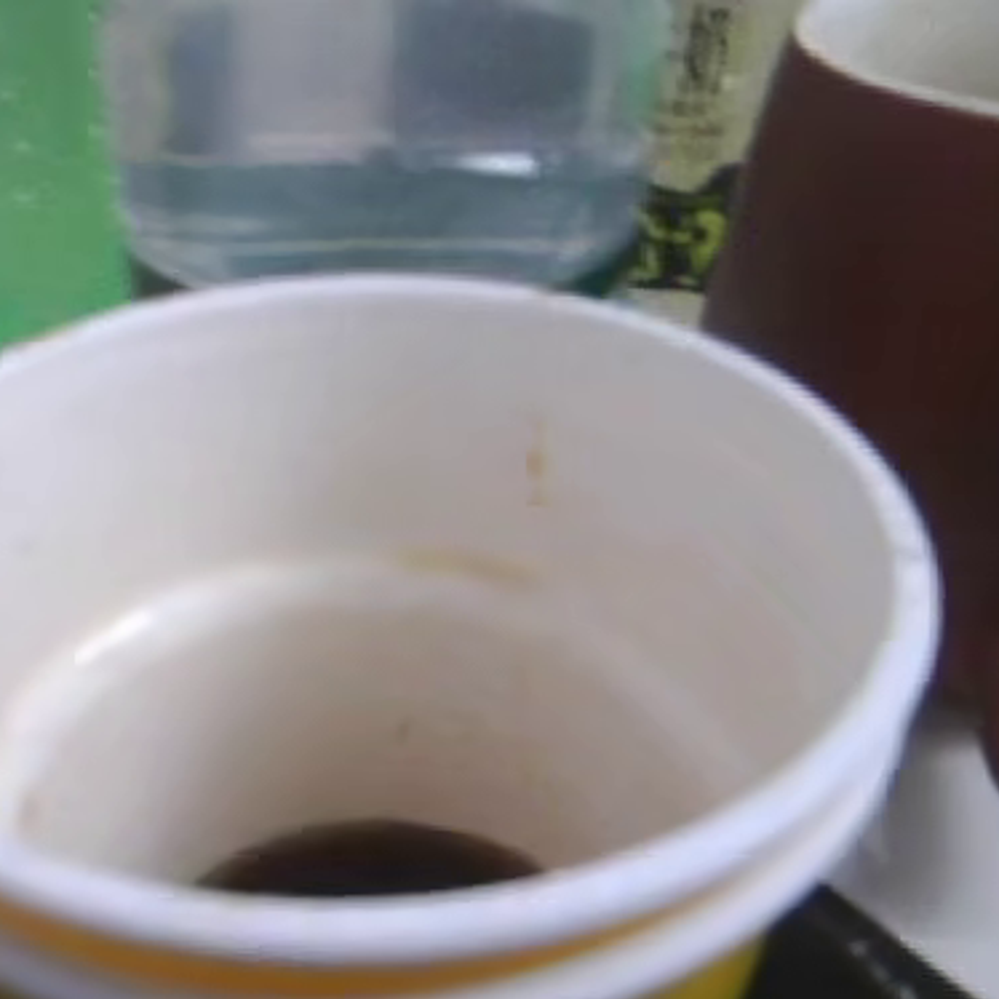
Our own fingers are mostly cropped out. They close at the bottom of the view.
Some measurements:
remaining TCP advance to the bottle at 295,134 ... 29 millimeters
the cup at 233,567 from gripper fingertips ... 41 millimeters
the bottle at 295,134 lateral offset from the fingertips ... Left: 7 millimeters
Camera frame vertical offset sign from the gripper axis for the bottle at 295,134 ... Up
